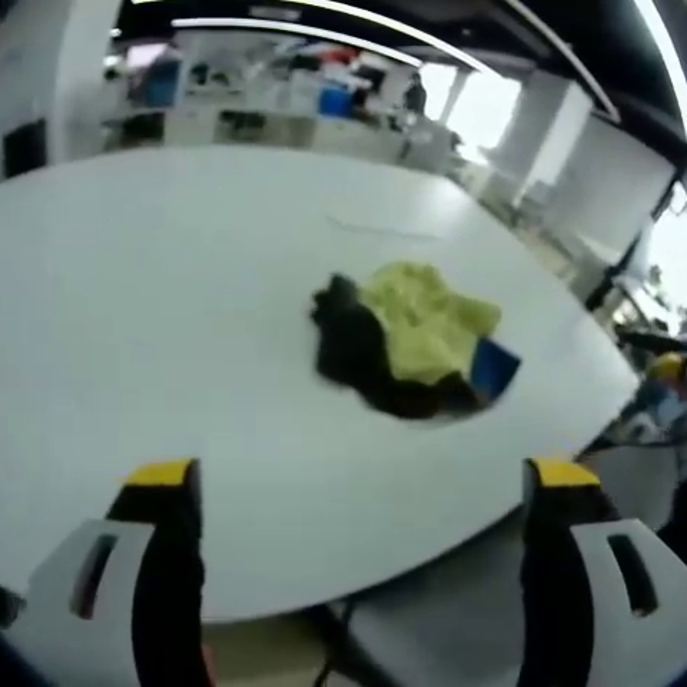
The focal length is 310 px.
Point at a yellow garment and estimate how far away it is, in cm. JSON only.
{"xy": [435, 325], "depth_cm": 41.1}
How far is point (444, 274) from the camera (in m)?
0.593
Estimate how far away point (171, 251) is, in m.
0.408
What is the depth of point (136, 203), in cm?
47.3
